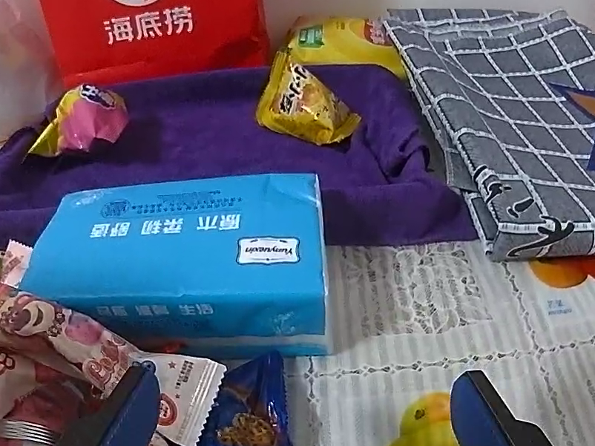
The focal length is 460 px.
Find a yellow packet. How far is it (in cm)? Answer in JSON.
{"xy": [297, 105], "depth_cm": 34.8}
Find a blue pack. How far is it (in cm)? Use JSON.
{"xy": [211, 266], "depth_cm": 19.7}
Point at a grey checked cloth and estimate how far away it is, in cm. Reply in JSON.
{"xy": [482, 72], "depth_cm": 39.7}
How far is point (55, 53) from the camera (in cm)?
40.3
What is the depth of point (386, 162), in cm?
30.7
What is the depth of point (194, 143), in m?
0.379
